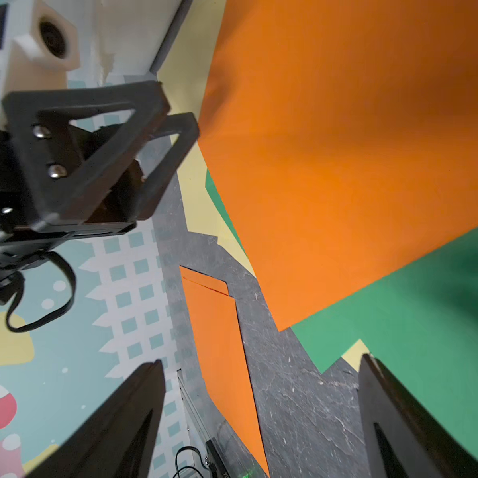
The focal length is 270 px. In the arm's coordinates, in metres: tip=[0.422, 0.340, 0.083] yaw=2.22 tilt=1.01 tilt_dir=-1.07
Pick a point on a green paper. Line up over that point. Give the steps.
Green paper: at (212, 191)
Going straight down, the gripper lands at: (378, 316)
Gap right in the picture: about -0.183 m
Gap up in the picture: about 0.026 m
Picture right, in the arm's axes = (cos(yaw), sin(yaw)) = (cos(2.22), sin(2.22)) = (-0.605, 0.797)
Picture up, in the arm's axes = (-sin(yaw), cos(yaw)) = (-0.797, -0.605)
Move = gap right * picture right + gap up * picture up = -0.183 * (-0.605, 0.797) + 0.026 * (-0.797, -0.605) = (0.090, -0.162) m
Target = tip + move = (0.422, 0.340) + (0.090, -0.162) = (0.512, 0.178) m
Distance to move = sqrt(0.090^2 + (-0.162)^2) = 0.185 m
Lined up before the move (within 0.02 m)? 0.185 >= 0.02, so no
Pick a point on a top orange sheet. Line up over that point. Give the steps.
Top orange sheet: at (390, 118)
Going straight down, the gripper lands at: (378, 316)
Gap right in the picture: about -0.007 m (as if seen from straight overhead; perspective puts the point's pixel right of the landing spot)
Gap up in the picture: about 0.083 m
Picture right, in the arm's axes = (cos(yaw), sin(yaw)) = (cos(2.22), sin(2.22)) = (-0.605, 0.797)
Picture up, in the arm's axes = (-sin(yaw), cos(yaw)) = (-0.797, -0.605)
Move = gap right * picture right + gap up * picture up = -0.007 * (-0.605, 0.797) + 0.083 * (-0.797, -0.605) = (-0.062, -0.056) m
Target = tip + move = (0.422, 0.340) + (-0.062, -0.056) = (0.360, 0.284) m
Distance to move = sqrt((-0.062)^2 + (-0.056)^2) = 0.084 m
Lined up before the move (within 0.02 m)? 0.084 >= 0.02, so no
